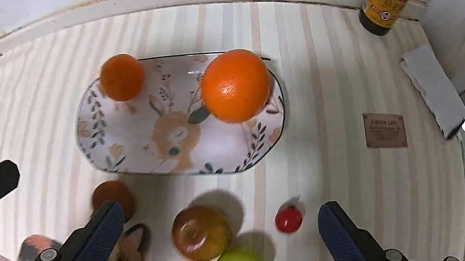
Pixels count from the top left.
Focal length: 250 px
A grasp on the large orange at pixel (236, 82) requires a jaw opening of about eight centimetres.
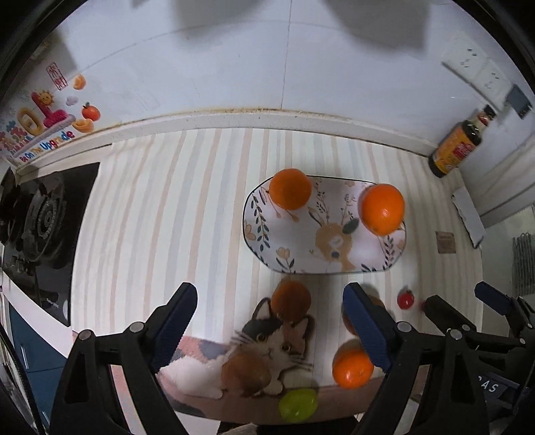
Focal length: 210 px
A grasp on the small orange at pixel (290, 187) requires a jaw opening of about six centimetres.
